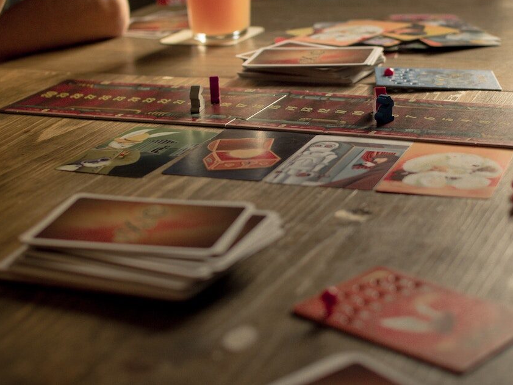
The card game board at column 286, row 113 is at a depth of 93 centimeters.
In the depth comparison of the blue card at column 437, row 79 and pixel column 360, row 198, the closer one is pixel column 360, row 198.
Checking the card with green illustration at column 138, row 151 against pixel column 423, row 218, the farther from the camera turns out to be the card with green illustration at column 138, row 151.
